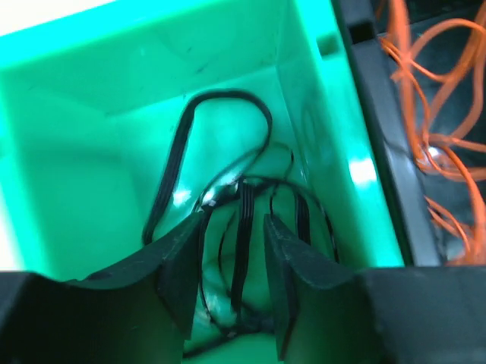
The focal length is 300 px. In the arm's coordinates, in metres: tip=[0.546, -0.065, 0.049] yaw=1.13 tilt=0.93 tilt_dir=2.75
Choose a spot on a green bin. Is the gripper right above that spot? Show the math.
Green bin: at (99, 83)
Going straight down, the gripper lands at: (236, 216)
Error right in the image ≈ -0.054 m
Error up in the image ≈ 0.060 m
Image right, in the arm's axes = (cos(yaw), sin(yaw)) = (cos(1.13), sin(1.13)) = (0.427, 0.904)
Image up, in the arm's axes = (-sin(yaw), cos(yaw)) = (-0.904, 0.427)
Move = error right × image right + error up × image up = -0.054 × (0.427, 0.904) + 0.060 × (-0.904, 0.427) = (-0.077, -0.023) m
New position = tip + move = (0.546, -0.065) + (-0.077, -0.023) = (0.469, -0.088) m
Distance to move = √((-0.077)² + (-0.023)²) = 0.080 m
Lined up (within 0.02 m)? 0.080 ≥ 0.02, so no
